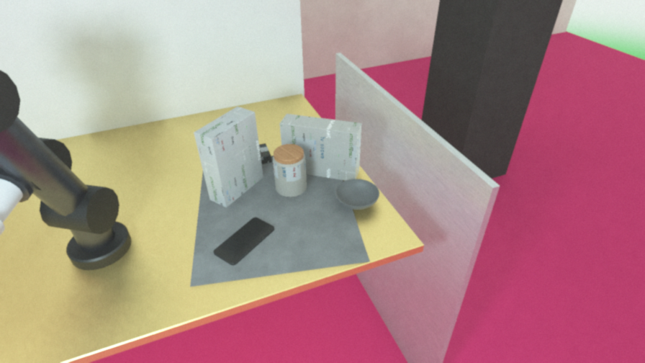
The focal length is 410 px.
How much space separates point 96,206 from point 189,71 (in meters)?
0.721

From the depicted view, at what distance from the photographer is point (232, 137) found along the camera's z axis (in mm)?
1045

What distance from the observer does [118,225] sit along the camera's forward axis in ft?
3.354

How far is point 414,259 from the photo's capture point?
1432 mm

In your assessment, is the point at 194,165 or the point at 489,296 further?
the point at 489,296

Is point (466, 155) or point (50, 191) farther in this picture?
point (466, 155)

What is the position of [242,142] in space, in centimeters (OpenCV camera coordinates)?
(-21.4, -10.3, 108.6)

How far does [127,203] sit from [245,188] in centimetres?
32.9

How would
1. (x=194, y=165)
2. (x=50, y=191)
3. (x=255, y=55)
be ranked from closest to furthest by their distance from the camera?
(x=50, y=191), (x=194, y=165), (x=255, y=55)

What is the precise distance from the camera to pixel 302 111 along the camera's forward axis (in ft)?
5.085

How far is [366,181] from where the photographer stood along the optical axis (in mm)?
1154

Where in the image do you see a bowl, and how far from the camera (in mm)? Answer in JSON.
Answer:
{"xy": [357, 194], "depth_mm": 1150}

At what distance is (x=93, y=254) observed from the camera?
3.108 ft

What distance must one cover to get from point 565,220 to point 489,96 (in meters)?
0.866

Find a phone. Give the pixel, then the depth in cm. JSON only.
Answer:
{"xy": [243, 240], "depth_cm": 100.8}

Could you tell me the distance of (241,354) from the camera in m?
1.759

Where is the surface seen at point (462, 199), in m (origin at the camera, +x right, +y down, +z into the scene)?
(0.371, 0.047, 1.081)

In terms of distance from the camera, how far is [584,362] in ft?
5.607

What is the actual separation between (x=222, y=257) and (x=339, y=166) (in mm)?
422

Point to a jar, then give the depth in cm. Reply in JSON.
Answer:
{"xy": [289, 170], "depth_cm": 108.6}

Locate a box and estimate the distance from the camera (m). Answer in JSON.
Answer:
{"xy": [229, 155], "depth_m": 1.060}
